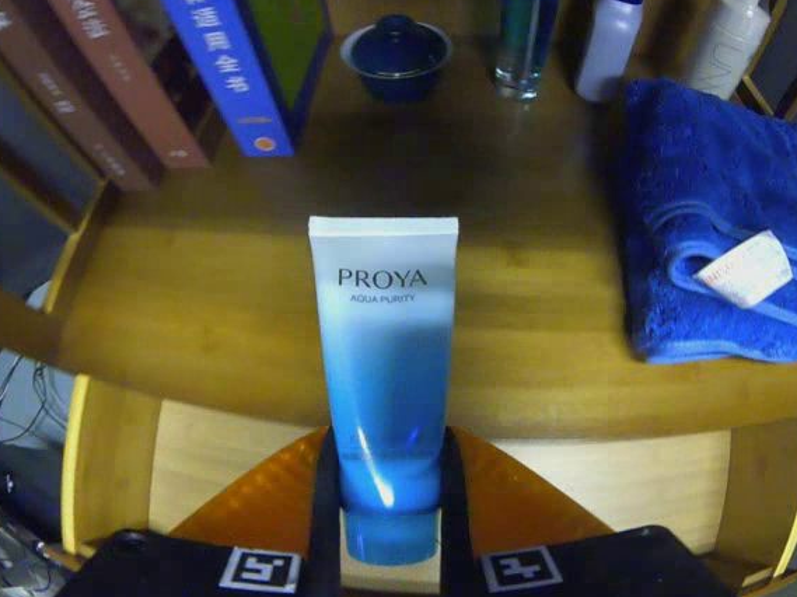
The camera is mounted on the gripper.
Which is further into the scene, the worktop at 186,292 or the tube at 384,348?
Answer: worktop
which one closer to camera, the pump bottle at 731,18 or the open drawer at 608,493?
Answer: pump bottle
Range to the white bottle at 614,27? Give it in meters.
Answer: 0.240
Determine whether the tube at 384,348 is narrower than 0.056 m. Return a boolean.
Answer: true
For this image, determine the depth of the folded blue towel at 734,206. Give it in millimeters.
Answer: 185
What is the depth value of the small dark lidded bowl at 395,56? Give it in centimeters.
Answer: 28.3
